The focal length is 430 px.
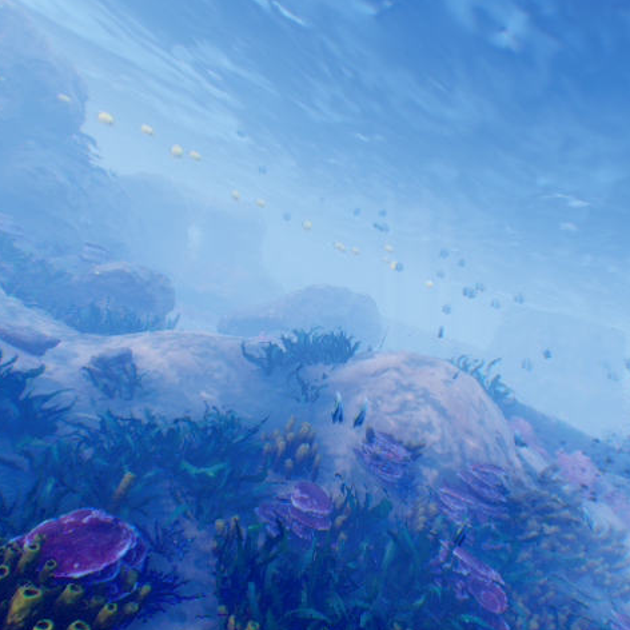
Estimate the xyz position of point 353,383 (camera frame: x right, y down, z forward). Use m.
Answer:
(1.01, 1.77, 10.93)

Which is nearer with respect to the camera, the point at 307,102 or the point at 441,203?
the point at 307,102

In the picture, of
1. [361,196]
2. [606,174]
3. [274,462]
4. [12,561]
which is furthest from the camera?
[361,196]

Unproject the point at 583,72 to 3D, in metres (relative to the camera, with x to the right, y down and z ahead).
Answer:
(7.56, -6.79, 11.63)

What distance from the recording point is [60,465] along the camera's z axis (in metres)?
6.15

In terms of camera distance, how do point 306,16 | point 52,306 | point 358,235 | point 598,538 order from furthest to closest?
point 358,235 > point 306,16 > point 52,306 > point 598,538

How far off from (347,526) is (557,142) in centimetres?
1508

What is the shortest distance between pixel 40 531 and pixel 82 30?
2766 centimetres

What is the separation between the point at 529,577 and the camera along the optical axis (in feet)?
22.6

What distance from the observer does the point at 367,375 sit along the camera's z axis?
11048mm

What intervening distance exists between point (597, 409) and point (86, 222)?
33595mm

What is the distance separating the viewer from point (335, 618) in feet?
15.6

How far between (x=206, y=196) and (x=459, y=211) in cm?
2052

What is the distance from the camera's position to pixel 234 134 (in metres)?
29.8

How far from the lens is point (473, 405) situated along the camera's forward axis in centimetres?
1052

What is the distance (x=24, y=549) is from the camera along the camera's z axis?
168 inches

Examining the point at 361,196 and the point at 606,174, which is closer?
the point at 606,174

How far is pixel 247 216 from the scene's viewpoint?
120 feet

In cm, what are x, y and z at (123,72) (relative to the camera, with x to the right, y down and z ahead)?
(-1185, -1510, 2721)

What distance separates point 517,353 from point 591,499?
23.8 metres

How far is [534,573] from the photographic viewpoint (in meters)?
7.15

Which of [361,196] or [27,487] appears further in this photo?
[361,196]

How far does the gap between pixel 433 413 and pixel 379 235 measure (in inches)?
1308
